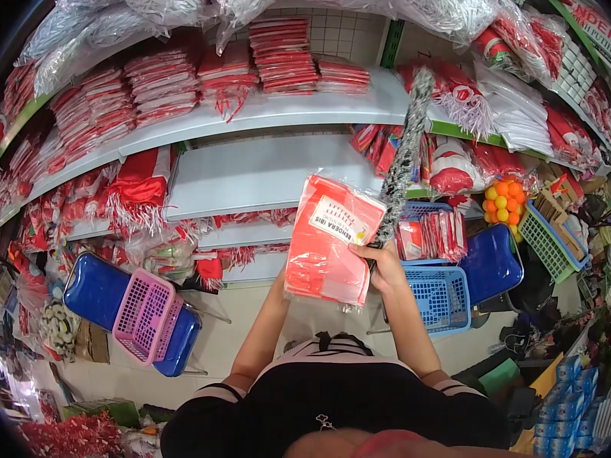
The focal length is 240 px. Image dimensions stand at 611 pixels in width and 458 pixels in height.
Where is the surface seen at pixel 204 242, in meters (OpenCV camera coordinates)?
(-0.520, 0.070, 1.128)

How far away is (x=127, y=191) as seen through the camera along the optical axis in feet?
2.23

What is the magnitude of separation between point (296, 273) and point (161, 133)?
1.670 ft

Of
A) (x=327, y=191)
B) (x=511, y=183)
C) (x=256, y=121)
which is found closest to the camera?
(x=327, y=191)

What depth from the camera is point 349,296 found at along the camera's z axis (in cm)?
36.4

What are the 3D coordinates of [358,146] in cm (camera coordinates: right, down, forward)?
(20.9, -32.9, 87.8)

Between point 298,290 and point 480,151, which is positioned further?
point 480,151

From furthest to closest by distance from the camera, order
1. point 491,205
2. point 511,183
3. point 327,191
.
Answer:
point 491,205
point 511,183
point 327,191

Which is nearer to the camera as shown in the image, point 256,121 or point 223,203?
point 256,121

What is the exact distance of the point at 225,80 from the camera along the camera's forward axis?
486 mm

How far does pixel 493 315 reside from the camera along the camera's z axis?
121.6cm

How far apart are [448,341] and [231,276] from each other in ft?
4.97

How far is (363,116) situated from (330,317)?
3.886 feet

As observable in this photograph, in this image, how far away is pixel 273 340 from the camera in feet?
1.39

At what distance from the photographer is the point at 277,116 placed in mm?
515

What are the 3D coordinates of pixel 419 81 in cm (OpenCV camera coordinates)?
(20.9, -27.6, 33.6)

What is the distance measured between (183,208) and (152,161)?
0.22m

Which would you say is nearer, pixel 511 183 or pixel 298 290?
pixel 298 290

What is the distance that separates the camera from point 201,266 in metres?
1.32

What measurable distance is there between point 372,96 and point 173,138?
55.6 cm

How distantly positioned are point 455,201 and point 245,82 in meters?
1.12

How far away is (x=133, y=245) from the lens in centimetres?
107.0

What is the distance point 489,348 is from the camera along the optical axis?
1.16 m
